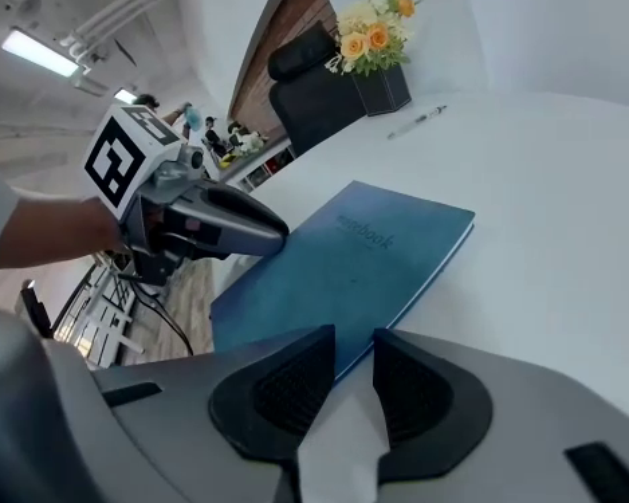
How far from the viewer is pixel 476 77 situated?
240mm

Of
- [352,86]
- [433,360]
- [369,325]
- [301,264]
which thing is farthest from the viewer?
[352,86]

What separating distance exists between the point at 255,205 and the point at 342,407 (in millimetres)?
194

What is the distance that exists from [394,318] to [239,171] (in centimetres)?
118.4

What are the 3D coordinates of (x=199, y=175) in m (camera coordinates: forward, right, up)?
(0.191, -0.121, 0.074)

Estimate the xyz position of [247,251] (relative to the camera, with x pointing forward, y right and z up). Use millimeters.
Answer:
(183, -60, -1)

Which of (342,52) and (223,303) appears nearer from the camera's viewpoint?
(223,303)

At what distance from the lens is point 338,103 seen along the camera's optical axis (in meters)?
0.713

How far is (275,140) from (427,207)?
1.178 m

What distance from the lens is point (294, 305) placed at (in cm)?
14.9

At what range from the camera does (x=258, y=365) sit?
7.4 centimetres

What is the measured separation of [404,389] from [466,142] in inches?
10.16

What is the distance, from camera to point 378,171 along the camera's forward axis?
233 mm

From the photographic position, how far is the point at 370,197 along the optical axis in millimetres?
171

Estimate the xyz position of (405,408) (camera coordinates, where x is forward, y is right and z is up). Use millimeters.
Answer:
(75, 38, -73)

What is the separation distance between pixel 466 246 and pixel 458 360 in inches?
3.30

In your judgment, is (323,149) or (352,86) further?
(352,86)

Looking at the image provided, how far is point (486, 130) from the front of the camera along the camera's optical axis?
17.1 cm

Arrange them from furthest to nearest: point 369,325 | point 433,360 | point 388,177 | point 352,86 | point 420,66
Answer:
point 352,86, point 420,66, point 388,177, point 369,325, point 433,360

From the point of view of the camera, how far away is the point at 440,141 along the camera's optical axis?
207 mm

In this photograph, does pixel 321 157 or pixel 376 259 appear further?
pixel 321 157

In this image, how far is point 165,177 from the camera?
154 millimetres
